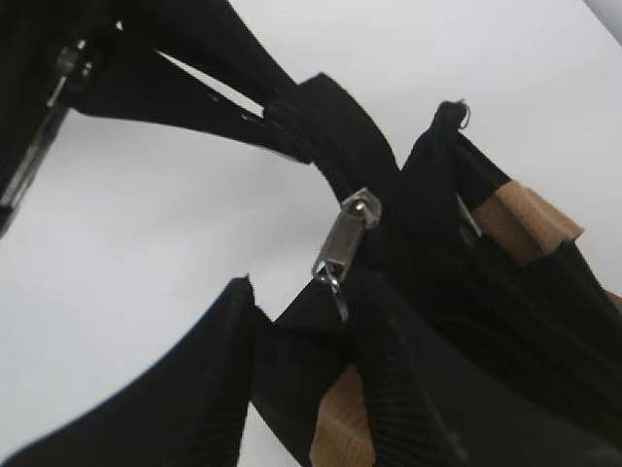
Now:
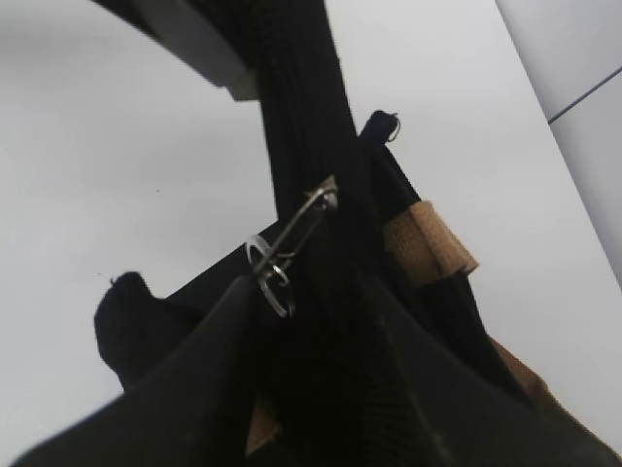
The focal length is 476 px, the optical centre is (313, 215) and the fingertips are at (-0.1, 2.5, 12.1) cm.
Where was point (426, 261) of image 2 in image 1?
[524, 240]
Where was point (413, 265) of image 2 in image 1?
[514, 244]
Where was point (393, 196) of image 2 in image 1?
[477, 181]
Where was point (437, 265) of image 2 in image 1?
[536, 244]
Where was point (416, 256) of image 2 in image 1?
[514, 236]
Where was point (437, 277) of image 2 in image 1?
[539, 256]
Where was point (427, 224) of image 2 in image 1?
[516, 205]
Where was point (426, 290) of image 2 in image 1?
[531, 268]
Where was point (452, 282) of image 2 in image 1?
[555, 257]
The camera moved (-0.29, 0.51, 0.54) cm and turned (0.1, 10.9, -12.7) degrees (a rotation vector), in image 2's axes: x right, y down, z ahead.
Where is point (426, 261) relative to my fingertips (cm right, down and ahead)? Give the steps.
In image 1: (524, 240)
Lens distortion: small
Corrected for the turn = (524, 240) rotated by (-0.1, -10.9, 12.7) degrees = (414, 273)
Disparity in x = 414 - 426 = -12 px
Pixels from centre = 414 - 313 = 101 px
Depth = (focal length * move right - pixels from centre * move ahead) / disparity = (476 * (-0.29) - 101 * 0.54) / (-12) = (-138.04 - 54.54) / (-12) = -192.58 / (-12) = 16.0 cm
Right of the camera = (x - centre x) * depth / focal length = (426 - 313) * 16.0 / 476 = 3.8 cm
Down from the camera = (y - centre y) * depth / focal length = (261 - 215) * 16.0 / 476 = 1.5 cm
From the fingertips = (right, down, depth) - fingertips = (3.8, 1.5, 16.0) - (-0.1, 2.5, 12.1) = (3.9, -1.0, 3.9) cm
Is that point where the fingertips would close? no
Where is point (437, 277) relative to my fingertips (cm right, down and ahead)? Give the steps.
In image 1: (539, 256)
Lens distortion: small, but the point shifts too little to triangulate reliably
Depth ~ 16.0 cm
Right of the camera = (x - centre x) * depth / focal length = (437 - 313) * 16.0 / 476 = 4.2 cm
Down from the camera = (y - centre y) * depth / focal length = (277 - 215) * 16.0 / 476 = 2.1 cm
From the fingertips = (right, down, depth) - fingertips = (4.2, 2.1, 16.0) - (-0.1, 2.5, 12.1) = (4.3, -0.4, 3.9) cm
Is that point where the fingertips would close? no
